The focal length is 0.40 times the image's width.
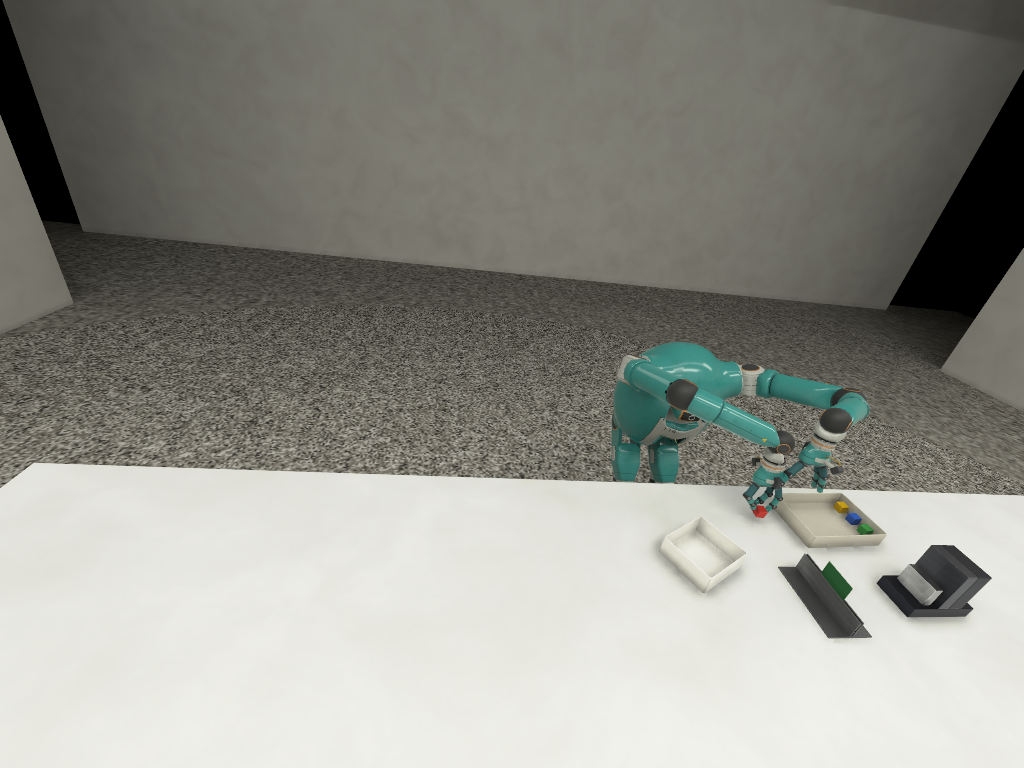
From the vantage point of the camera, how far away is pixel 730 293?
7106 mm

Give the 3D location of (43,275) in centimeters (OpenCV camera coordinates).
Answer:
(-393.3, -91.1, 363.9)

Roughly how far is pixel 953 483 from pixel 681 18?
568.1cm

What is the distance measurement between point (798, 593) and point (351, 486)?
1268 millimetres

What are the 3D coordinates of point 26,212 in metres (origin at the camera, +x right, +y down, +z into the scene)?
(-3.880, -1.371, 3.464)

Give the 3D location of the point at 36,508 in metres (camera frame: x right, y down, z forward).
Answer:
(-1.201, 0.314, 1.095)

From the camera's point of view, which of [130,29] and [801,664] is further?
[130,29]

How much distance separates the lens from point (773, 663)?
97.8 cm

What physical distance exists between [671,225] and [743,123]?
151.2 cm

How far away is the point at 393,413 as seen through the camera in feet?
10.020

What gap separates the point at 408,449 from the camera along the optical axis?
2735mm

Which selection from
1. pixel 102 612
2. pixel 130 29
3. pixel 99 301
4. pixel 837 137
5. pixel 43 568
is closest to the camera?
pixel 102 612

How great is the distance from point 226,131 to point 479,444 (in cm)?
551.9

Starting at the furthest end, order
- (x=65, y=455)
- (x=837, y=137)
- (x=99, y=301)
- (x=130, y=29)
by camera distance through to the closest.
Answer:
(x=837, y=137) → (x=130, y=29) → (x=99, y=301) → (x=65, y=455)

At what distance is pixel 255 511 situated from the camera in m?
1.169

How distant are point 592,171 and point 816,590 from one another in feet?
19.674

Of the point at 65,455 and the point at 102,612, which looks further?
the point at 65,455

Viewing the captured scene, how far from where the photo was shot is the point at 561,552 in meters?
1.174

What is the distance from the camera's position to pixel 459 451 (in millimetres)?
2779

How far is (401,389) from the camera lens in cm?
334.3

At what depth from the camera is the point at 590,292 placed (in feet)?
20.487

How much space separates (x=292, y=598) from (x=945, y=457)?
4654 millimetres

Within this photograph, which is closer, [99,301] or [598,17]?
[99,301]
